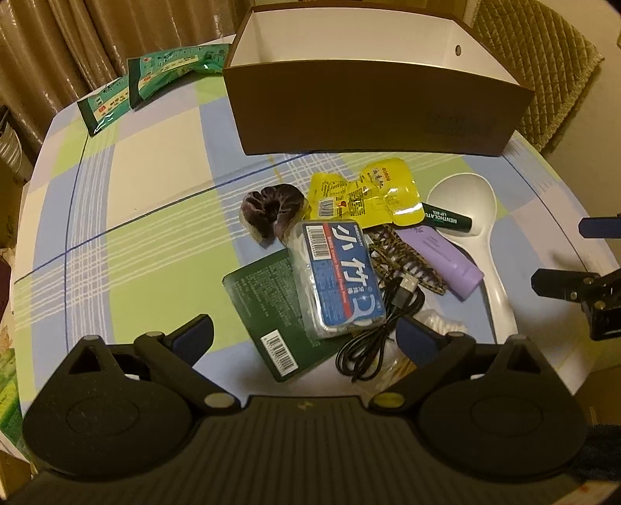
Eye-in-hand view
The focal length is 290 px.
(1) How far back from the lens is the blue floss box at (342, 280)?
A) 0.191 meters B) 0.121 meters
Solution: A)
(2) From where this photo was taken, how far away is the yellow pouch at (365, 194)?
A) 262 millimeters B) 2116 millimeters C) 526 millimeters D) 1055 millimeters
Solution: A)
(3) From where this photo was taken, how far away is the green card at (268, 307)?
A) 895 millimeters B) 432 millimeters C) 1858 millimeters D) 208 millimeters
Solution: D)
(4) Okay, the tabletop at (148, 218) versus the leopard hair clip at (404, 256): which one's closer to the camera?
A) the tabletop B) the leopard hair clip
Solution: B)
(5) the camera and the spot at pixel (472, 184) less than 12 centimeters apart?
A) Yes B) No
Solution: B)
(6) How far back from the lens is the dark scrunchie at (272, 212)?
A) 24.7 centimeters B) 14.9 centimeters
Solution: A)
